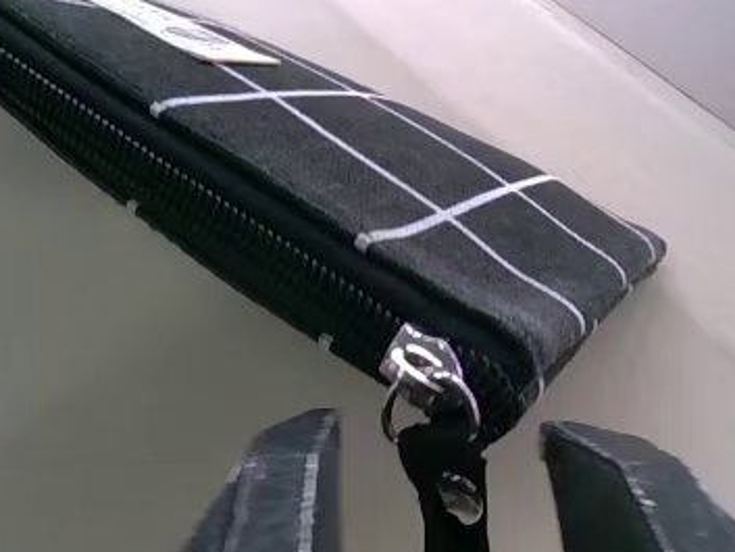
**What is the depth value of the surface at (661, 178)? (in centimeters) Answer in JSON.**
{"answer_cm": 21.6}

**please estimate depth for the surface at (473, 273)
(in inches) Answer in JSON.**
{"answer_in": 4.4}

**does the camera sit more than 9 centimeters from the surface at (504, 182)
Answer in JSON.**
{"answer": true}

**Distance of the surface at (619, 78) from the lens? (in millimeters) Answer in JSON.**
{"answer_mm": 236}

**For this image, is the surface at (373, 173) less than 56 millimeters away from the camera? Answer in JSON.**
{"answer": false}

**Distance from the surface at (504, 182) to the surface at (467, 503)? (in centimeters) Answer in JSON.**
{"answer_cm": 9.0}

